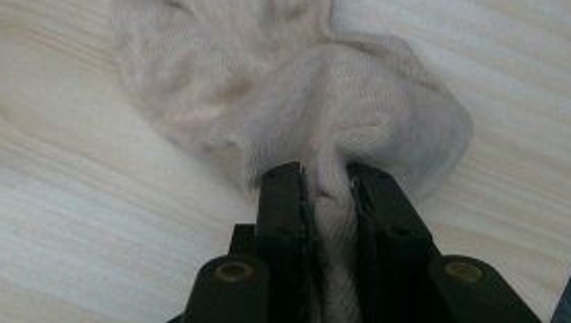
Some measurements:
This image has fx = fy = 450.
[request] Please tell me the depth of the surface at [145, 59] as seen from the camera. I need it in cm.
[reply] About 12.7 cm
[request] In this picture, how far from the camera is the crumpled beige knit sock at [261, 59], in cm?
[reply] About 12.6 cm
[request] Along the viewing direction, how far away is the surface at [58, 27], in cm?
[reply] About 14.2 cm
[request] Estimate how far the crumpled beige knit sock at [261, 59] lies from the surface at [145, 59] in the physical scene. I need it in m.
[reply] About 0.033 m
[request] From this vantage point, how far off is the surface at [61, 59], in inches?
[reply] About 5.6 in
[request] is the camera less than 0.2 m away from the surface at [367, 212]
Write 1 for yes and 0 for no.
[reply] 1
